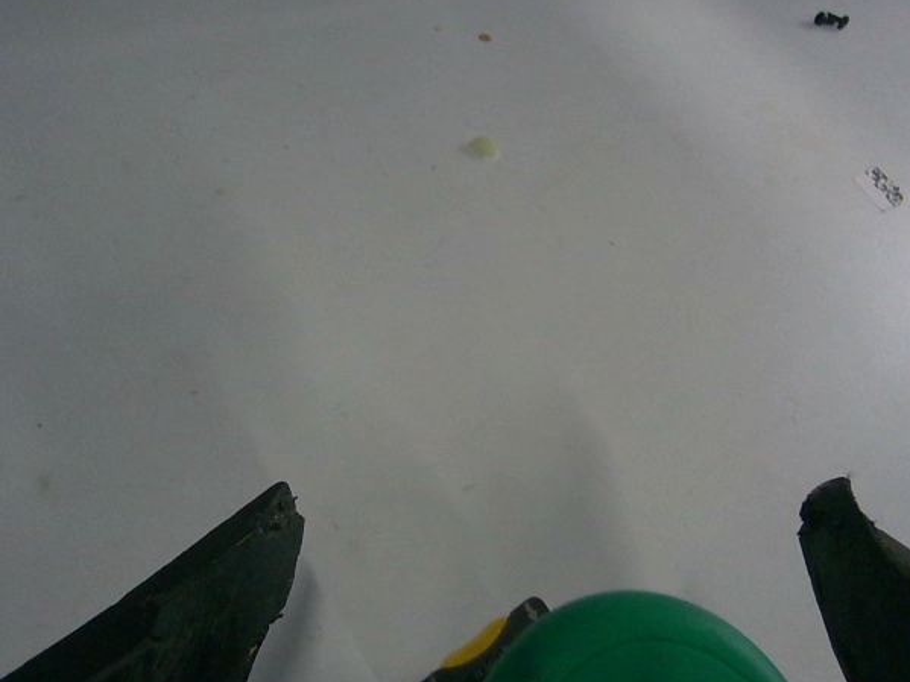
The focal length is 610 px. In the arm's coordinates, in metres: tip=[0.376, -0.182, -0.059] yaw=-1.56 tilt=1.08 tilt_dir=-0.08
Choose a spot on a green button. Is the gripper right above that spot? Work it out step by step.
Green button: pixel (638, 661)
Going straight down, the gripper lands at: (507, 566)
Offset right in the picture ~ 0.004 m
Offset up in the picture ~ -0.025 m
Picture right, in the arm's axes = (cos(yaw), sin(yaw)) = (cos(-1.56), sin(-1.56)) = (0.011, -1.000)
Picture up, in the arm's axes = (-sin(yaw), cos(yaw)) = (1.000, 0.011)
Move = offset right * picture right + offset up * picture up = 0.004 * (0.011, -1.000) + (-0.025) * (1.000, 0.011) = (-0.025, -0.004) m
Goal = tip + move = (0.376, -0.182) + (-0.025, -0.004) = (0.351, -0.186) m
Distance to move = sqrt((-0.025)**2 + (-0.004)**2) = 0.025 m
Lined up (within 0.02 m)? 0.025 >= 0.02, so no
